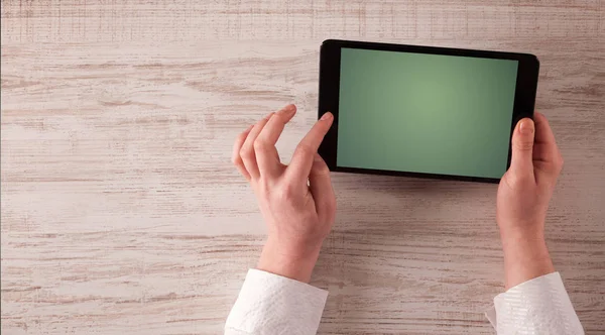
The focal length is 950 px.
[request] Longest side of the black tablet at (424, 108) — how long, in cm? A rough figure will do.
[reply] It's 20 cm long.
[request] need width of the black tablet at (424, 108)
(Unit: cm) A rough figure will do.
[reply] 12 cm wide.
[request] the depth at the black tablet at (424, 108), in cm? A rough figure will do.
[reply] It's roughly 88 cm from the lens.
